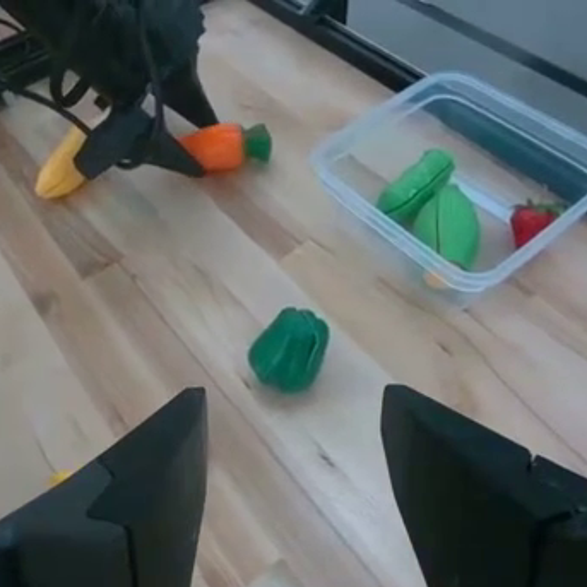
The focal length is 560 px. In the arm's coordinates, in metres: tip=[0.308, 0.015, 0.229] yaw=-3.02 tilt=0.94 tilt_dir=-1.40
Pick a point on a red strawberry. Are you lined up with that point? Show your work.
Red strawberry: pixel (533, 216)
Going straight down, the gripper lands at: (294, 583)
Error right in the image ≈ 0.191 m
Error up in the image ≈ 0.243 m
Image right, in the arm's axes = (cos(yaw), sin(yaw)) = (cos(-3.02), sin(-3.02)) = (-0.993, -0.121)
Image up, in the arm's axes = (-sin(yaw), cos(yaw)) = (0.121, -0.993)
Move = error right × image right + error up × image up = 0.191 × (-0.993, -0.121) + 0.243 × (0.121, -0.993) = (-0.160, -0.264) m
Goal = tip + move = (0.308, 0.015) + (-0.160, -0.264) = (0.148, -0.249) m
Distance to move = √((-0.160)² + (-0.264)²) = 0.309 m
Lined up (within 0.02 m)? 0.309 ≥ 0.02, so no
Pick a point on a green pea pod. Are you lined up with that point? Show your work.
Green pea pod: pixel (444, 228)
Going straight down, the gripper lands at: (294, 583)
Error right in the image ≈ 0.116 m
Error up in the image ≈ 0.219 m
Image right, in the arm's axes = (cos(yaw), sin(yaw)) = (cos(-3.02), sin(-3.02)) = (-0.993, -0.121)
Image up, in the arm's axes = (-sin(yaw), cos(yaw)) = (0.121, -0.993)
Move = error right × image right + error up × image up = 0.116 × (-0.993, -0.121) + 0.219 × (0.121, -0.993) = (-0.089, -0.232) m
Goal = tip + move = (0.308, 0.015) + (-0.089, -0.232) = (0.219, -0.217) m
Distance to move = √((-0.089)² + (-0.232)²) = 0.248 m
Lined up (within 0.02 m)? 0.248 ≥ 0.02, so no
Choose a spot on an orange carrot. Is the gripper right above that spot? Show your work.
Orange carrot: pixel (219, 144)
Going straight down, the gripper lands at: (294, 583)
Error right in the image ≈ -0.048 m
Error up in the image ≈ 0.346 m
Image right, in the arm's axes = (cos(yaw), sin(yaw)) = (cos(-3.02), sin(-3.02)) = (-0.993, -0.121)
Image up, in the arm's axes = (-sin(yaw), cos(yaw)) = (0.121, -0.993)
Move = error right × image right + error up × image up = -0.048 × (-0.993, -0.121) + 0.346 × (0.121, -0.993) = (0.090, -0.338) m
Goal = tip + move = (0.308, 0.015) + (0.090, -0.338) = (0.398, -0.323) m
Distance to move = √(0.090² + (-0.338)²) = 0.350 m
Lined up (within 0.02 m)? 0.350 ≥ 0.02, so no
